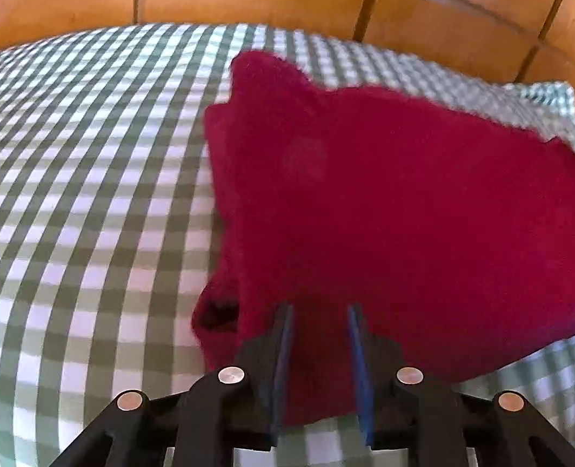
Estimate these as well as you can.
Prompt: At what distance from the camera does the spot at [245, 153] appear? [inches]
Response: 6.7 inches

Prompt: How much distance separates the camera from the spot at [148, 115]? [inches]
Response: 10.0 inches

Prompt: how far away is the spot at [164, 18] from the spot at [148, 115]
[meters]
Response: 0.286 meters

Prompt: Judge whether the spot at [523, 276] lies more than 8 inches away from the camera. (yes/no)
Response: no

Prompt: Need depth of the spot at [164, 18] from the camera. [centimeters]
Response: 41.1 centimeters

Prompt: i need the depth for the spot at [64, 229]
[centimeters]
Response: 18.0 centimeters

